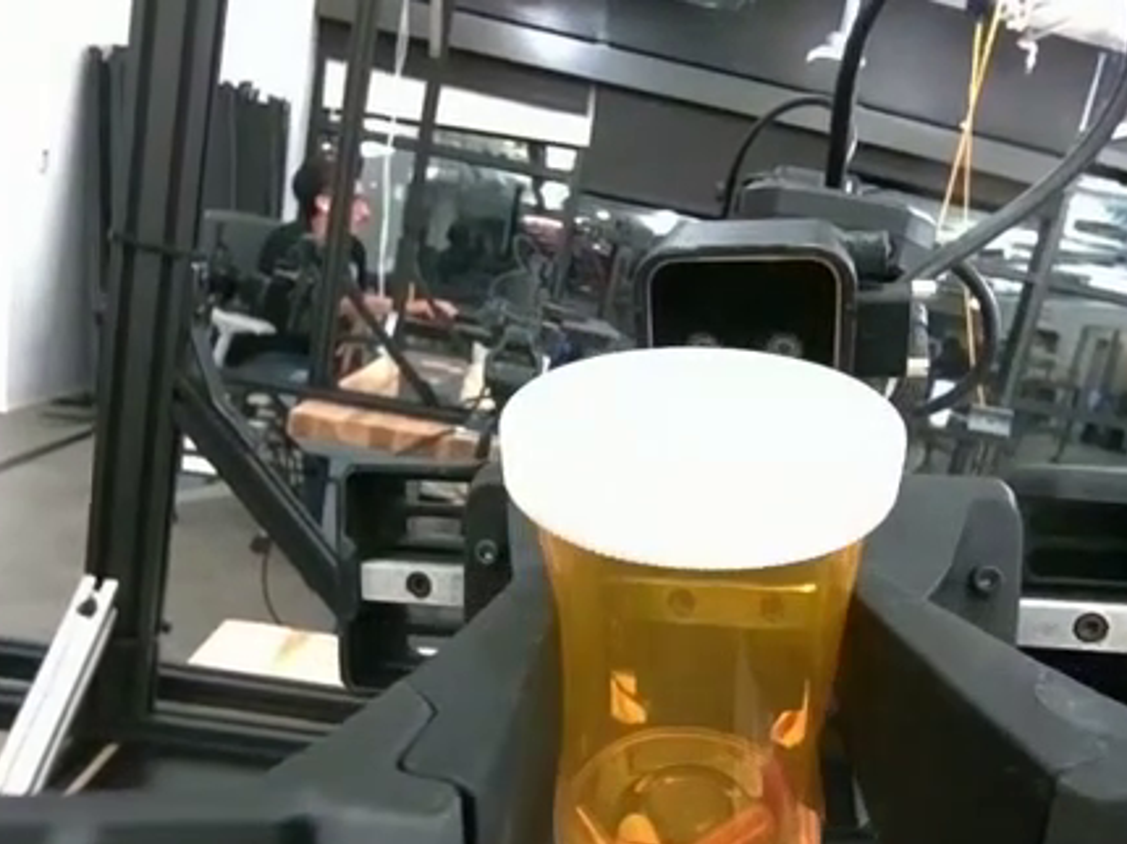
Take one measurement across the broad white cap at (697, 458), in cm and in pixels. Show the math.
True size: about 4.1 cm
Edge pixels: (502, 446), (900, 471)
Size in the image = sqrt((900 - 502)^2 + (471 - 446)^2) = 399 px
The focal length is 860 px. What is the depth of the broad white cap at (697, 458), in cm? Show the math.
Distance from the camera = focal length * true size / size in the image = 860 * 4.1 / 399 = 8.8 cm
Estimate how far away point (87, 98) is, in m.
3.534
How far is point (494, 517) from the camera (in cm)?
17.5
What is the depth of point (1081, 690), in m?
0.071
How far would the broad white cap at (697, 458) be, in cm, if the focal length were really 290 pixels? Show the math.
Distance from the camera = focal length * true size / size in the image = 290 * 4.1 / 399 = 3.0 cm
